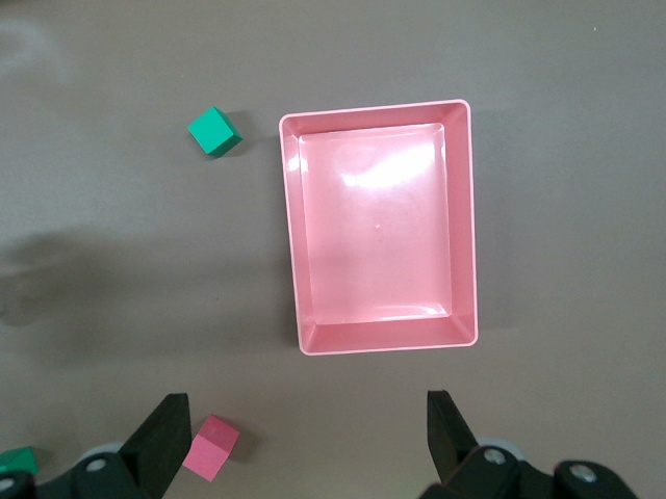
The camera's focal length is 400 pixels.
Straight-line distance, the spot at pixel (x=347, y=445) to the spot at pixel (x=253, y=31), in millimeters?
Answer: Approx. 673 mm
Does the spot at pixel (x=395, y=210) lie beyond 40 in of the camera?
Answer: No
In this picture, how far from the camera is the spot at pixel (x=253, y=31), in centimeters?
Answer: Approx. 59.0 cm
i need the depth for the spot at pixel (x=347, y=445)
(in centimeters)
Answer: Approx. 67.6 cm
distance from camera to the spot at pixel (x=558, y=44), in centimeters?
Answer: Approx. 57.1 cm
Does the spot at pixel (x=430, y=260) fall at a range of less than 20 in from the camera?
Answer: No
